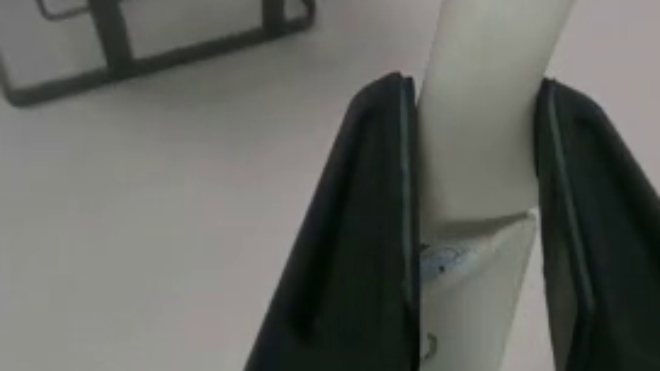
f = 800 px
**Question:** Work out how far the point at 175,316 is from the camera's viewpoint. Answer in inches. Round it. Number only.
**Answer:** 14

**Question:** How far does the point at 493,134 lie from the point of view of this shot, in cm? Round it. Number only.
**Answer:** 11

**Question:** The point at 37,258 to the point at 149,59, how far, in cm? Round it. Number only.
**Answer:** 11

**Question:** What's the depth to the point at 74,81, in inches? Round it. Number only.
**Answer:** 16

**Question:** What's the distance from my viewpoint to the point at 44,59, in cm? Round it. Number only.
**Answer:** 41

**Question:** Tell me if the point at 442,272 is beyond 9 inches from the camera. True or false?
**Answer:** False

